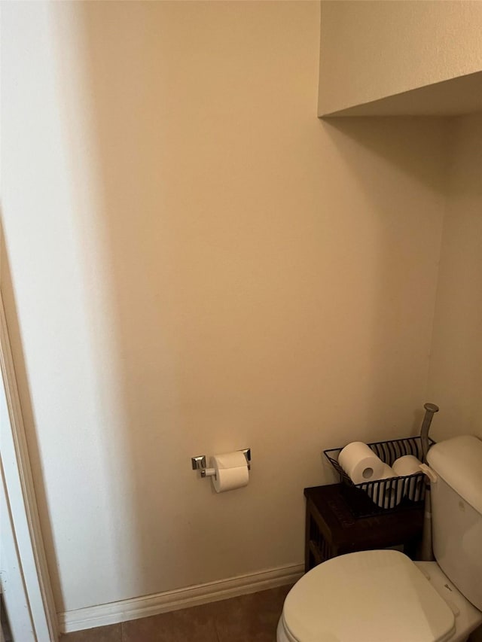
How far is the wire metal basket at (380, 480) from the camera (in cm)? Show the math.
Edges: (324, 455), (423, 455)
Real span ≈ 33.7 cm
Span in the image = 423 − 324 = 99 px
Focal length ≈ 480 px
Distance = focal length × real span ÷ span in the image = 480 × 33.7 ÷ 99 = 163.4 cm
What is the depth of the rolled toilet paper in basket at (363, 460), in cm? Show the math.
Edges: (347, 444), (378, 479)
Real span ≈ 15.5 cm
Span in the image = √((378 − 347)² + (479 − 444)²) = 47 px
Distance = focal length × real span ÷ span in the image = 480 × 15.5 ÷ 47 = 158.3 cm
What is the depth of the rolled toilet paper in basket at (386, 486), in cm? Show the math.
Edges: (396, 477), (374, 503)
Real span ≈ 11.5 cm
Span in the image = √((396 − 374)² + (503 − 477)²) = 34 px
Distance = focal length × real span ÷ span in the image = 480 × 11.5 ÷ 34 = 162.4 cm
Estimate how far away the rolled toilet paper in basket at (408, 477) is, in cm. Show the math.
Edges: (405, 455), (405, 501)
Real span ≈ 15.9 cm
Span in the image = 501 − 455 = 46 px
Distance = focal length × real span ÷ span in the image = 480 × 15.9 ÷ 46 = 165.9 cm
